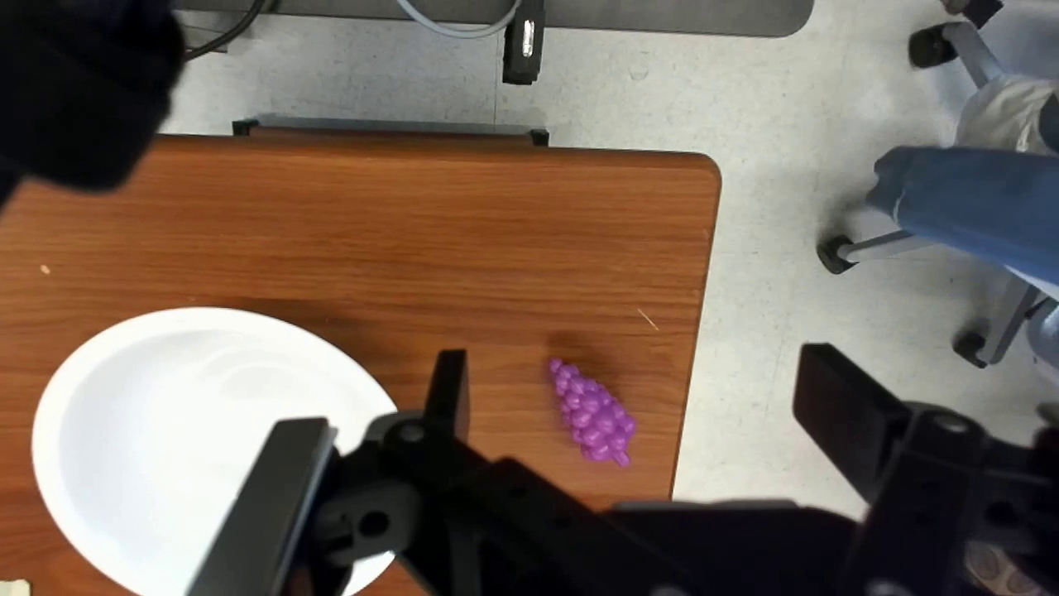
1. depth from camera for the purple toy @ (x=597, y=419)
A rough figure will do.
15 in
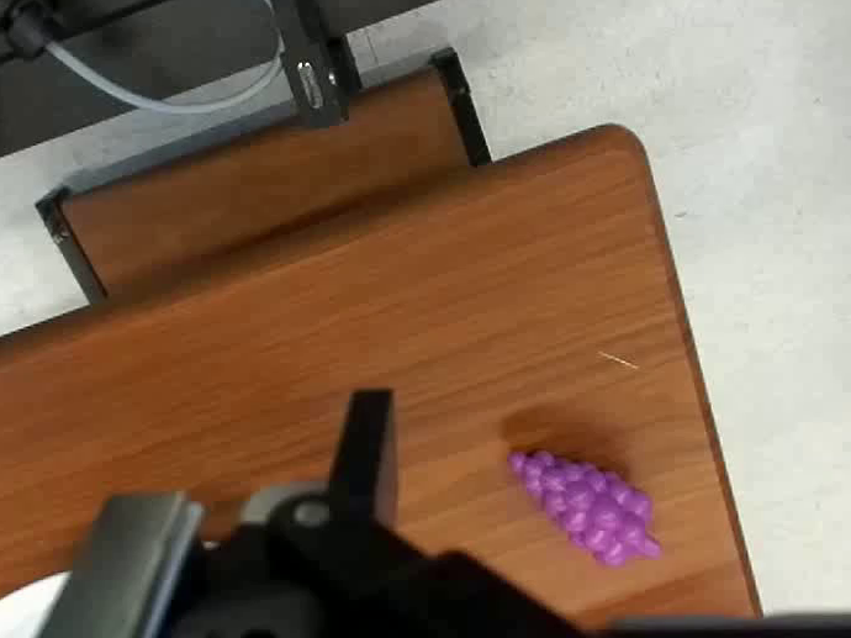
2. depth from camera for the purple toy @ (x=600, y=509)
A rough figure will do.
17 in
